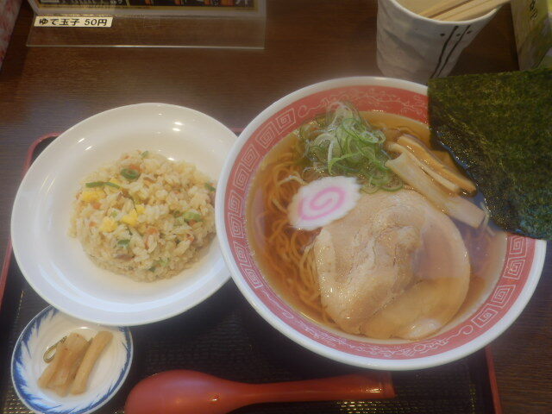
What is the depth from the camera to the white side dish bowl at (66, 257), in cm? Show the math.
Edge pixels: (11, 244), (219, 244)
Real size parallel to the image plane ~ 16.3 cm
Apparent size = 219 - 11 = 208 px
Focal length ~ 590 px
Depth = focal length * real size / apparent size = 590 * 16.3 / 208 = 46.2 cm
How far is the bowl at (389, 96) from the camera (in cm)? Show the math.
Edge pixels: (274, 101), (471, 354)
Real size parallel to the image plane ~ 23.1 cm
Apparent size = sqrt((471 - 274)**2 + (354 - 101)**2) = 321 px
Depth = focal length * real size / apparent size = 590 * 23.1 / 321 = 42.5 cm
